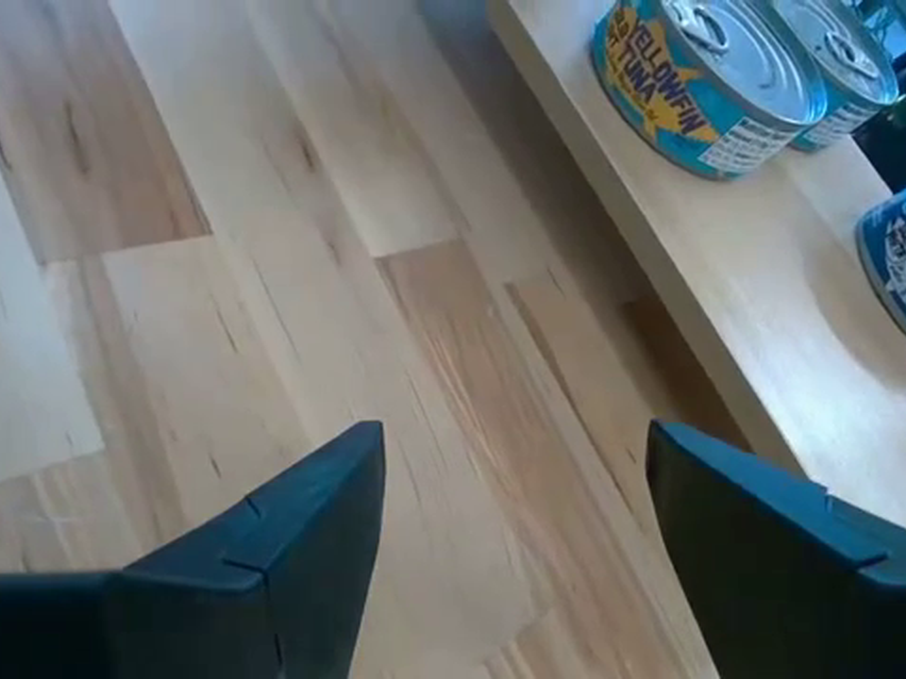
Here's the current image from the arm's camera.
Work out how much the end effector should move sideways and vertically to point at the shiny silver lid at (x=742, y=48).
right 88mm and up 77mm
After going 90mm forward, am I still short of the short round silver-lidded tin at (x=829, y=31)? Answer yes or no.
yes
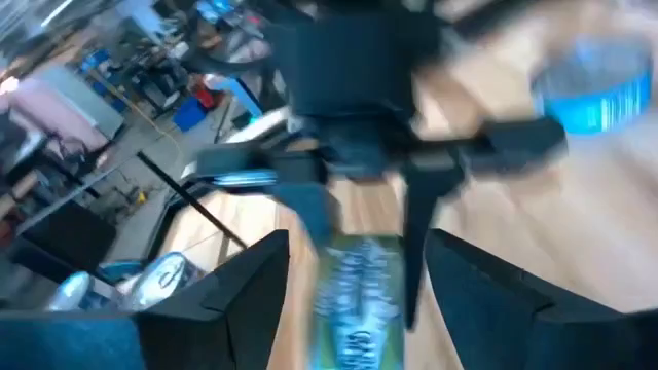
Work out how much the end effector should move sideways and vertically to point at the blue tin at (x=592, y=85).
right 208mm and up 42mm
After going 300mm forward, am I still short of the silver-lidded tin at (x=172, y=272)? Answer yes or no.
no
